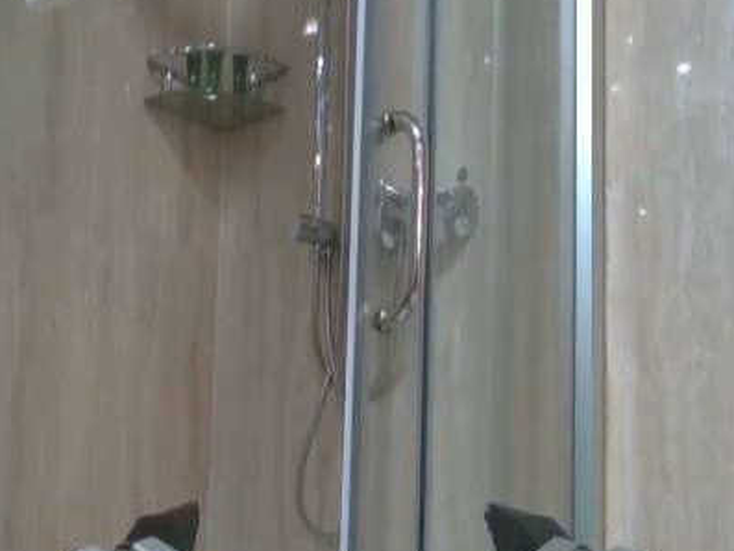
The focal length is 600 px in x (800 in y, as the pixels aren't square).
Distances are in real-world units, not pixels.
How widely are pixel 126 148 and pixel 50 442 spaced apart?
1.566ft

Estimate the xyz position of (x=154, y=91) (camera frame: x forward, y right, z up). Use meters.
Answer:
(1.306, -0.469, 0.303)

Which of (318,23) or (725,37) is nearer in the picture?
(725,37)

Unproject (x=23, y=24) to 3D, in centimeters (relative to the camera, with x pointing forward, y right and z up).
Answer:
(108.0, -63.7, 34.8)

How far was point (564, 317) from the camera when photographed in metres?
0.885

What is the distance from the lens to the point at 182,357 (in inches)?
51.97

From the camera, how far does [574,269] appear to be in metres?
0.864

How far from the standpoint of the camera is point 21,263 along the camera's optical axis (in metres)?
1.069

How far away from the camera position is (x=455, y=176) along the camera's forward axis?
41.27 inches

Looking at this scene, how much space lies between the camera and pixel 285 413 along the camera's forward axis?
1.213 meters

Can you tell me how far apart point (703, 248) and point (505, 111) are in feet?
1.057

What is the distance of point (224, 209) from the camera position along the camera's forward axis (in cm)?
140.8

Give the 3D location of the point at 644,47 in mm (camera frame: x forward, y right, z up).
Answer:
(864, 369, 229)

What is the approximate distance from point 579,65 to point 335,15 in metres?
0.536

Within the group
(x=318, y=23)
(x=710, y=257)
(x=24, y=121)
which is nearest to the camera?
(x=710, y=257)

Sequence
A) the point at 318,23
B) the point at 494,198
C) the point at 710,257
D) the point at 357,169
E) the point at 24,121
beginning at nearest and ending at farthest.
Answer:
the point at 357,169
the point at 710,257
the point at 494,198
the point at 24,121
the point at 318,23

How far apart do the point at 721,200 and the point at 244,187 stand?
92.8 cm

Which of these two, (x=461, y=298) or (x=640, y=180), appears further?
(x=461, y=298)

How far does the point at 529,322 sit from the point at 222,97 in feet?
2.544

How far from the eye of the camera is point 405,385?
3.456 feet

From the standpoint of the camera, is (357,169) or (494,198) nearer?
(357,169)

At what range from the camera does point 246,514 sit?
1242 mm

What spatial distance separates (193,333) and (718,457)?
3.312 feet
